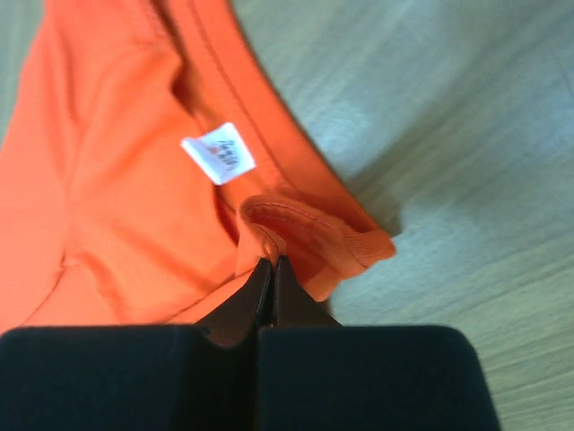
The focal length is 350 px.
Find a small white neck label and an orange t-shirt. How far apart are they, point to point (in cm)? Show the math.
Small white neck label: pixel (220, 152), depth ≈ 17.2 cm
Orange t-shirt: pixel (118, 233), depth ≈ 23.9 cm
Gap in the image plane ≈ 9.3 cm
Depth gap = 23.9 − 17.2 = 6.7 cm
Distance = √(gap in the image plane² + depth gap²) = √(9.3² + 6.7²) = 11.5 cm
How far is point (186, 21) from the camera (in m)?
0.155
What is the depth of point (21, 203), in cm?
27.8
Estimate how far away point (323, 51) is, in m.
0.141
